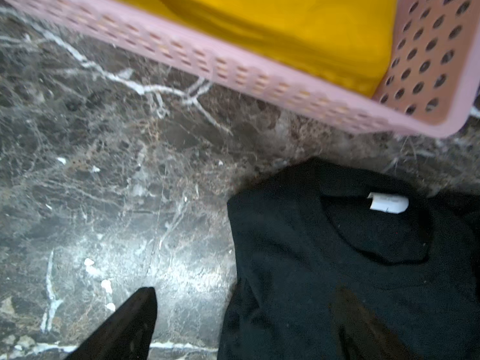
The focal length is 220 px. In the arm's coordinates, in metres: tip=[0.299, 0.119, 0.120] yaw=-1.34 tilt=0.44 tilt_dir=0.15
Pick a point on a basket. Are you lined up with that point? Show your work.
Basket: at (444, 35)
Where the gripper would land: (236, 231)
Offset right in the image ≈ 0.133 m
Offset up in the image ≈ 0.133 m
Image right, in the arm's axes = (cos(yaw), sin(yaw)) = (cos(-1.34), sin(-1.34)) = (0.229, -0.973)
Image up, in the arm's axes = (-sin(yaw), cos(yaw)) = (0.973, 0.229)
Move = offset right × image right + offset up × image up = 0.133 × (0.229, -0.973) + 0.133 × (0.973, 0.229) = (0.160, -0.099) m
Goal = tip + move = (0.299, 0.119) + (0.160, -0.099) = (0.459, 0.020) m
Length of the move = √(0.160² + (-0.099)²) = 0.188 m
Lined up (within 0.02 m)? 0.188 ≥ 0.02, so no
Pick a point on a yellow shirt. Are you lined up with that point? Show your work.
Yellow shirt: at (315, 20)
Where the gripper would land: (236, 231)
Offset right in the image ≈ 0.063 m
Offset up in the image ≈ 0.164 m
Image right, in the arm's axes = (cos(yaw), sin(yaw)) = (cos(-1.34), sin(-1.34)) = (0.229, -0.973)
Image up, in the arm's axes = (-sin(yaw), cos(yaw)) = (0.973, 0.229)
Move = offset right × image right + offset up × image up = 0.063 × (0.229, -0.973) + 0.164 × (0.973, 0.229) = (0.174, -0.024) m
Goal = tip + move = (0.299, 0.119) + (0.174, -0.024) = (0.473, 0.095) m
Length of the move = √(0.174² + (-0.024)²) = 0.176 m
Lined up (within 0.02 m)? 0.176 ≥ 0.02, so no
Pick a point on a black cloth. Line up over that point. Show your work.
Black cloth: at (446, 262)
Where the gripper would land: (236, 231)
Offset right in the image ≈ 0.157 m
Offset up in the image ≈ -0.013 m
Image right, in the arm's axes = (cos(yaw), sin(yaw)) = (cos(-1.34), sin(-1.34)) = (0.229, -0.973)
Image up, in the arm's axes = (-sin(yaw), cos(yaw)) = (0.973, 0.229)
Move = offset right × image right + offset up × image up = 0.157 × (0.229, -0.973) + (-0.013) × (0.973, 0.229) = (0.023, -0.156) m
Goal = tip + move = (0.299, 0.119) + (0.023, -0.156) = (0.322, -0.037) m
Length of the move = √(0.023² + (-0.156)²) = 0.158 m
Lined up already (within 0.02 m)? 0.158 ≥ 0.02, so no
